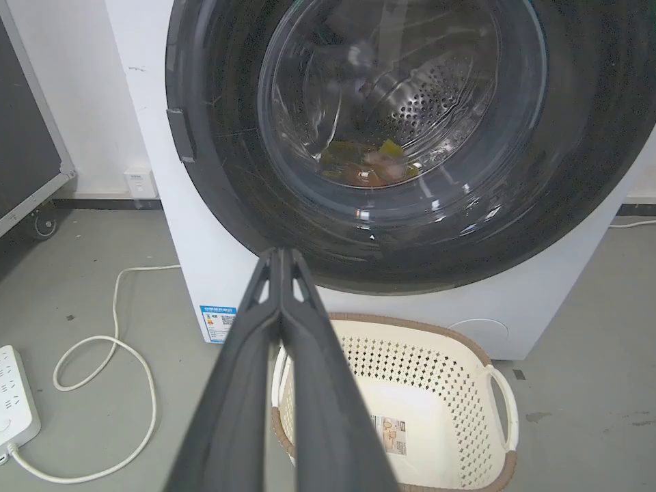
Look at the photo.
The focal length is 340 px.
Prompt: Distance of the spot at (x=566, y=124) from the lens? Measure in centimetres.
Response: about 36.3 cm

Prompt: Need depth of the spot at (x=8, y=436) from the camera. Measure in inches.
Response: about 19.6 in

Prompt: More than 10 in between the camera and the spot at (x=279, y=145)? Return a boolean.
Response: true

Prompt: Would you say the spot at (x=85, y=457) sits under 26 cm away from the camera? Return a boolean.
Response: false

